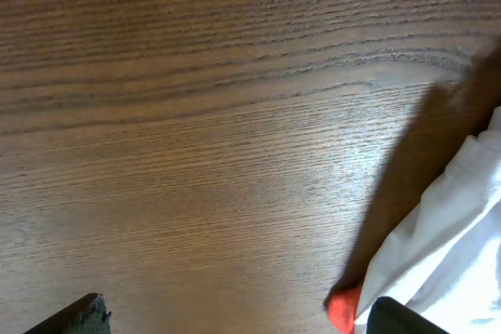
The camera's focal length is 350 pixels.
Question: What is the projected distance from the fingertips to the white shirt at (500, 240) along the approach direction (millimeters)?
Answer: 73mm

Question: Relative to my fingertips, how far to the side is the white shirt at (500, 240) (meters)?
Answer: 0.129m right

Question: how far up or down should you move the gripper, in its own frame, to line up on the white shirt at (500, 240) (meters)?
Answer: 0.025m down

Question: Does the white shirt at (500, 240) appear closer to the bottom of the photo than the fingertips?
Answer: no

